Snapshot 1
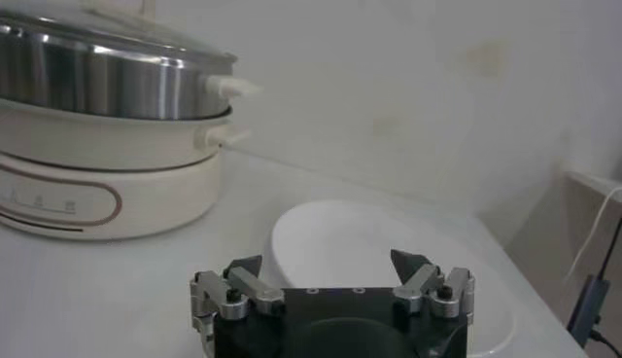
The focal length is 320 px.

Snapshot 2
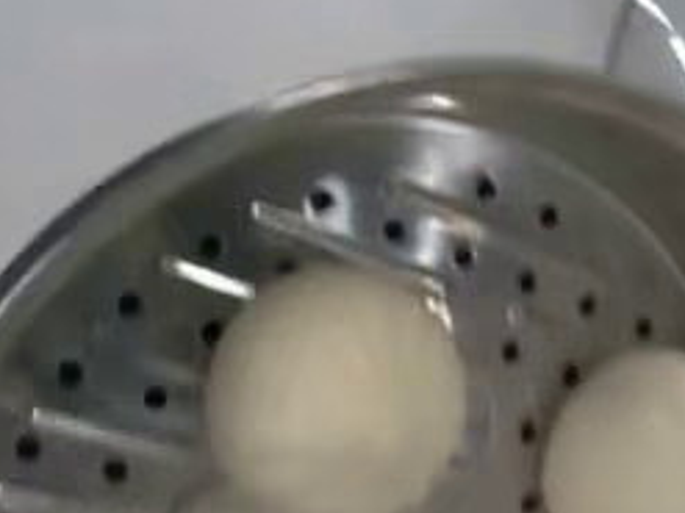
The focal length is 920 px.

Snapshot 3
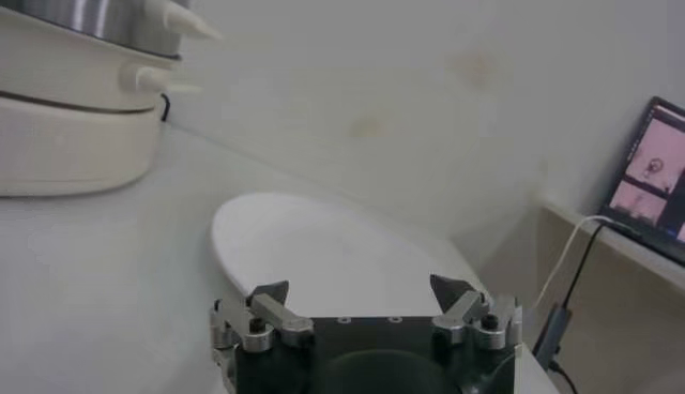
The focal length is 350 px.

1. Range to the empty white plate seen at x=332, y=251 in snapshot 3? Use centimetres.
44.5 cm
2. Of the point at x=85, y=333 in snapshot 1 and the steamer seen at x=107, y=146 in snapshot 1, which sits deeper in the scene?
The steamer seen at x=107, y=146 in snapshot 1
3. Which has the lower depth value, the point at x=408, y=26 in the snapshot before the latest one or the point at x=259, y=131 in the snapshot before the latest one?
The point at x=259, y=131 in the snapshot before the latest one
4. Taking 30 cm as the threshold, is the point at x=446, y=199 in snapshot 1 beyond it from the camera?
Yes
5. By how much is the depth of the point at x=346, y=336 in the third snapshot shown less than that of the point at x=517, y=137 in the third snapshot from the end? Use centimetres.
52.8 cm
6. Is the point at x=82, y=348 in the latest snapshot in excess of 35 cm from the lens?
No
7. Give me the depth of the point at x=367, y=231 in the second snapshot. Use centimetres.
28.2 cm
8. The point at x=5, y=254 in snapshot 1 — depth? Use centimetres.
32.1 cm
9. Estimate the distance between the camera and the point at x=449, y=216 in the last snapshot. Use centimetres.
74.3 cm
